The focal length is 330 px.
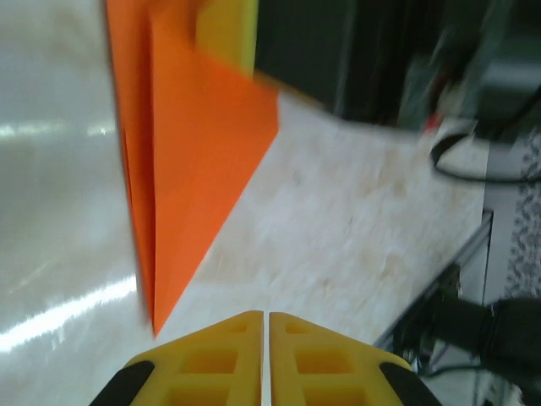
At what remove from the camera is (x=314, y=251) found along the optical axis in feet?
0.80

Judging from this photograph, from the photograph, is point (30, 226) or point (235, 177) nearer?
point (30, 226)

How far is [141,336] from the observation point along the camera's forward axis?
6.14 inches

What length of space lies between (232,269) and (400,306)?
267mm

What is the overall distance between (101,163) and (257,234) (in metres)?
0.10

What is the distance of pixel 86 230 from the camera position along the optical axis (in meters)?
0.13

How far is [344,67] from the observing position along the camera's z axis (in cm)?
10.2

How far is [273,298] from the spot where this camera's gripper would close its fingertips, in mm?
127

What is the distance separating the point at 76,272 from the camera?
0.431ft

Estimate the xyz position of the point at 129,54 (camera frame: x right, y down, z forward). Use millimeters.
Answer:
(-54, -60, 131)

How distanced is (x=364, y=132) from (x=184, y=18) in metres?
0.17

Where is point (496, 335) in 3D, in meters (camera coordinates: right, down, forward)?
(0.246, 0.137, 0.349)

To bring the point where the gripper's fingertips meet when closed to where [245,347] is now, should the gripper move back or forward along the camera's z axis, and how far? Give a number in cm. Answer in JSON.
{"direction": "back", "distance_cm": 2.3}

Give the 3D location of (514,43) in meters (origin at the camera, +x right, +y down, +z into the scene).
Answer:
(0.076, -0.049, 0.100)

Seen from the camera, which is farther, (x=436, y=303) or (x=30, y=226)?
(x=436, y=303)

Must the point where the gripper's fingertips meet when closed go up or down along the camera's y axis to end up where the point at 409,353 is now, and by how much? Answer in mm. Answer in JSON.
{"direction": "down", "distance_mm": 136}

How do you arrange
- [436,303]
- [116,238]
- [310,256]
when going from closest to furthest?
[116,238] < [310,256] < [436,303]

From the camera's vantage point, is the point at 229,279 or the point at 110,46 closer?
the point at 110,46

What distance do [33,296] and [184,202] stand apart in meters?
0.07

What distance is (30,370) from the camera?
0.12 metres

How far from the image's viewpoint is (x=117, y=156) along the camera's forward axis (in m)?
0.14

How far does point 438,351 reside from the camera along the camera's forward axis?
1.580 feet

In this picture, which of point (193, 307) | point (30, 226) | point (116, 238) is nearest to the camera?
point (30, 226)

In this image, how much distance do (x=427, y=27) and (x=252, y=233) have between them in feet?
0.45

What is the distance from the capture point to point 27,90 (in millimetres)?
111

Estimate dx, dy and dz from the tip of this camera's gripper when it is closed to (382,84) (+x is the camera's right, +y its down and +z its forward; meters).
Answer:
(0.035, -0.071, 0.006)

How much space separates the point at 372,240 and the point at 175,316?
0.653ft
